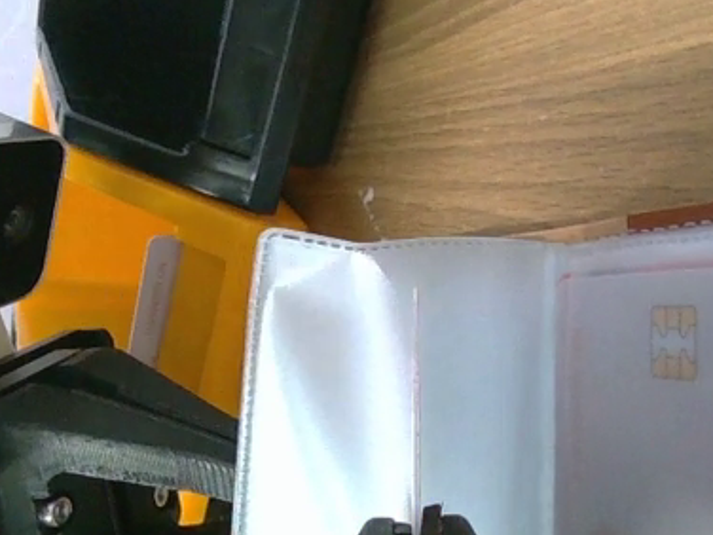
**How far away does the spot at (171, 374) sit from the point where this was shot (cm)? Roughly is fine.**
About 25 cm.

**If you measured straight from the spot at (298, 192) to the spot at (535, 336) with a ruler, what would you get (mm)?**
approx 157 mm

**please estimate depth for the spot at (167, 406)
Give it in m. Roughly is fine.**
Close to 0.18 m.

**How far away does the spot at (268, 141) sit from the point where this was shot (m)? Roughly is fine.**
About 0.21 m.

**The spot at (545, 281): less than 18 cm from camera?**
Yes

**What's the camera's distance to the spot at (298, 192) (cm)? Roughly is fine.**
The camera is 27 cm from the spot at (298, 192).

